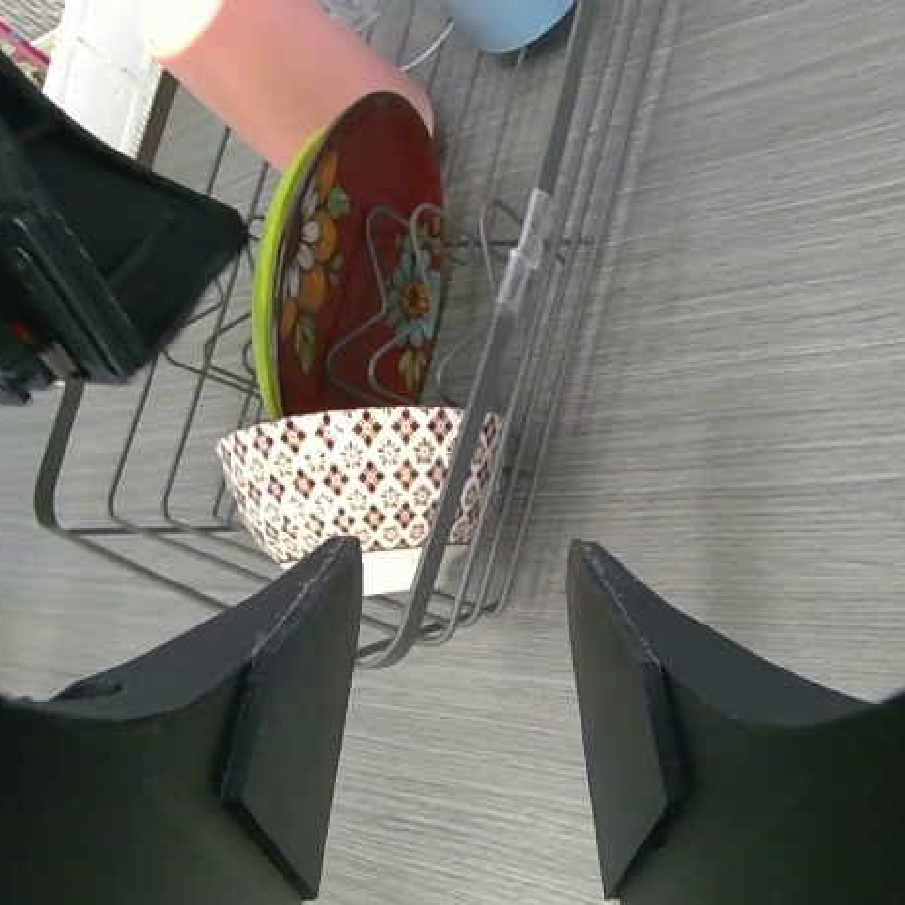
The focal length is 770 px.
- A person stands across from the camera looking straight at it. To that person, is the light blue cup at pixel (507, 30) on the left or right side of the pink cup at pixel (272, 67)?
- left
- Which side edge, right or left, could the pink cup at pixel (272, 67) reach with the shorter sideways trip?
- left
